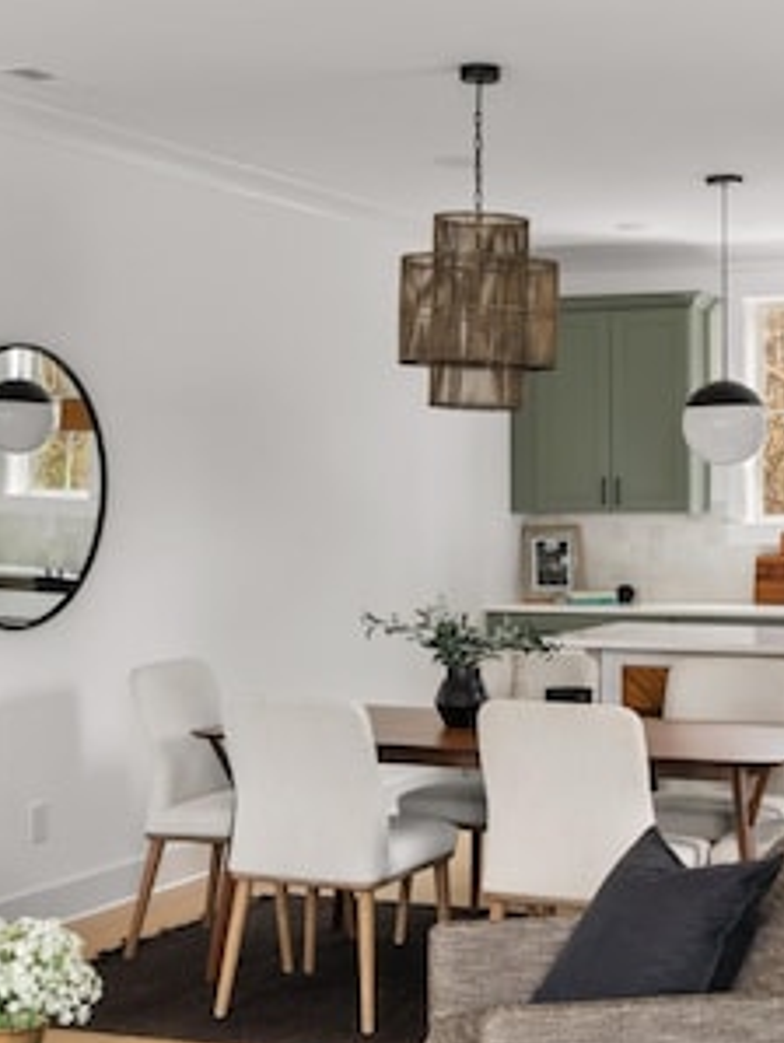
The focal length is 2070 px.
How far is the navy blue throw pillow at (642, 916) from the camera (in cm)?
328.3
